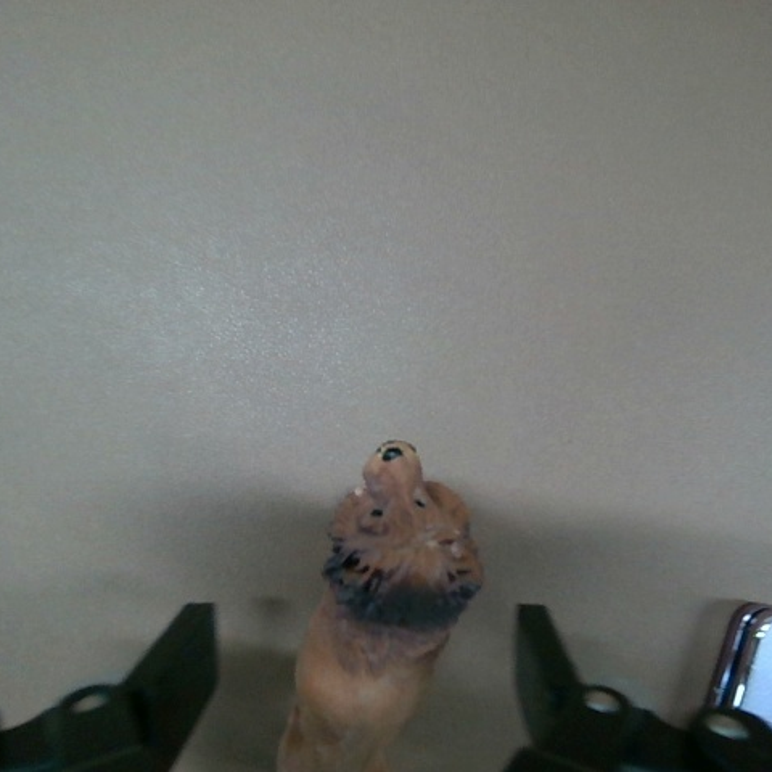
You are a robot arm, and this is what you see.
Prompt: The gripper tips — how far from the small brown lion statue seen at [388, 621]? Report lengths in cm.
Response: It measures 4.0 centimetres.

